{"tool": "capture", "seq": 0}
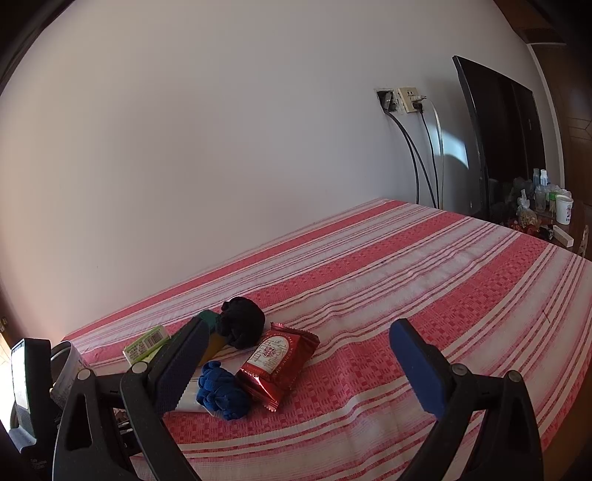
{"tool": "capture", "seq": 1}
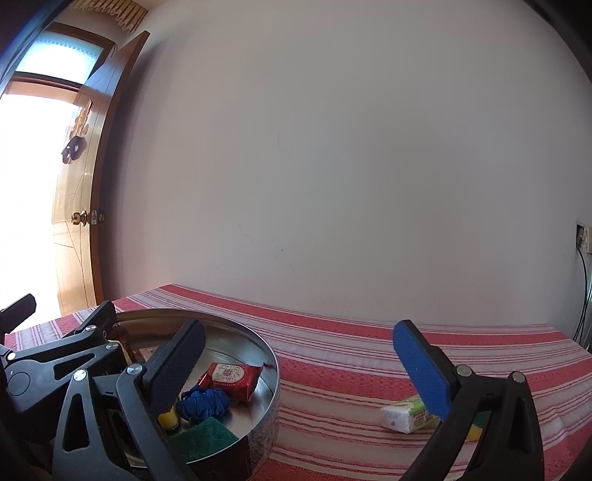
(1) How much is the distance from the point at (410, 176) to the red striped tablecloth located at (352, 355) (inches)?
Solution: The point at (410, 176) and the red striped tablecloth located at (352, 355) sit about 14.3 inches from each other.
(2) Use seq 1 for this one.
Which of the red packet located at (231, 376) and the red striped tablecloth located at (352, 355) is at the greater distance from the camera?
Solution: Between the red packet located at (231, 376) and the red striped tablecloth located at (352, 355), the more distant from the lens is the red striped tablecloth.
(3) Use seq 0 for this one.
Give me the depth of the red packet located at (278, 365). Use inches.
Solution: From the lens, the red packet located at (278, 365) is about 6.3 inches away.
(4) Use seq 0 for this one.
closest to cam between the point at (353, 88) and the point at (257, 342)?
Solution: In the comparison between the point at (353, 88) and the point at (257, 342), the closer to the camera is the point at (257, 342).
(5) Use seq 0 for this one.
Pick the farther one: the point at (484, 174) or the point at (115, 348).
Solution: In terms of distance to the camera, between the point at (484, 174) and the point at (115, 348) the larger belongs to the point at (484, 174).
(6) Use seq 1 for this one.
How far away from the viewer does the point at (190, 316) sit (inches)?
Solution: The distance between the camera and the point at (190, 316) comes out to 11.1 inches.
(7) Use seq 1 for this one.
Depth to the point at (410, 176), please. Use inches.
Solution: The point at (410, 176) sits 16.3 inches from the camera.
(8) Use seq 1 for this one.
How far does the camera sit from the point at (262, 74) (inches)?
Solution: Seen from the camera, the point at (262, 74) lies at a depth of 18.4 inches.
